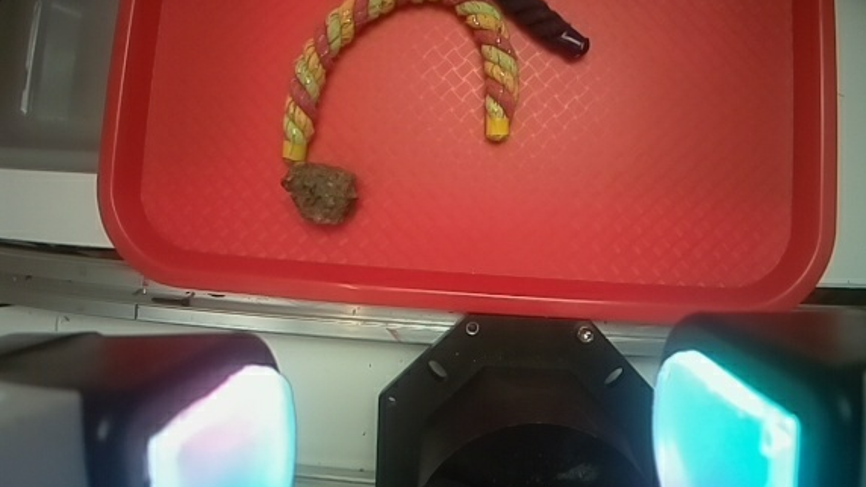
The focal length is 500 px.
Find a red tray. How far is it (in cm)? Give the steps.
Position in the image: (679, 200)
Edge pixels: (112, 64), (834, 64)
Apparent size = 834 - 112 = 722 px
True size ≈ 41.3 cm
Distance from the camera = focal length · true size / apparent size = 500 · 41.3 / 722 = 28.6 cm
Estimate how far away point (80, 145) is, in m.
0.30
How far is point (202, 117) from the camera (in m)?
0.29
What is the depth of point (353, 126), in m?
0.28
